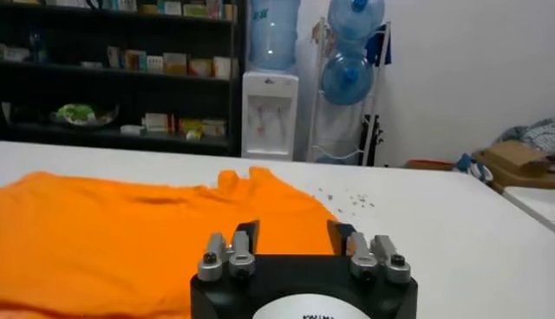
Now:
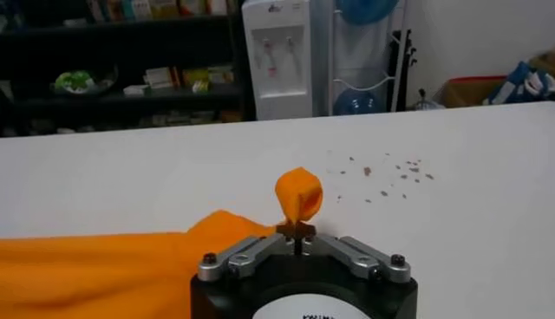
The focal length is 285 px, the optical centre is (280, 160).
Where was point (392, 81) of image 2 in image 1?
[361, 154]
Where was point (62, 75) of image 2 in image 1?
[66, 106]
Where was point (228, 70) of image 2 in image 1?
[221, 125]
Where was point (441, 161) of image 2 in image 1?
[380, 197]
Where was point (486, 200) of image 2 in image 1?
[404, 220]
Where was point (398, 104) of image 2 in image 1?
hidden
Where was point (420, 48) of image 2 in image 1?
[386, 131]
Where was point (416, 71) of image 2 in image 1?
[382, 149]
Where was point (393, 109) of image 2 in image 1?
hidden
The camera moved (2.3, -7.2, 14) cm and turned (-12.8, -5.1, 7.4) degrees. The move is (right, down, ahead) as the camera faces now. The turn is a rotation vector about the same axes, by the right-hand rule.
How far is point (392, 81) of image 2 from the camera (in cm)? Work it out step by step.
Match in image 1: (361, 154)
Lens distortion: small
Without the rotation = (361, 154) rotated by (12.8, 5.1, -7.4) degrees = (387, 75)
Parallax in y = 75 - 81 = -6 px, too small to triangulate
Depth ≈ 146.6 cm
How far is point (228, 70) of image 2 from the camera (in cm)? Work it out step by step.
Match in image 1: (221, 125)
Lens distortion: small
Without the rotation = (221, 125) rotated by (12.8, 5.1, -7.4) degrees = (236, 65)
Parallax in x = 236 - 228 = 8 px, too small to triangulate
Depth ≈ 165.3 cm
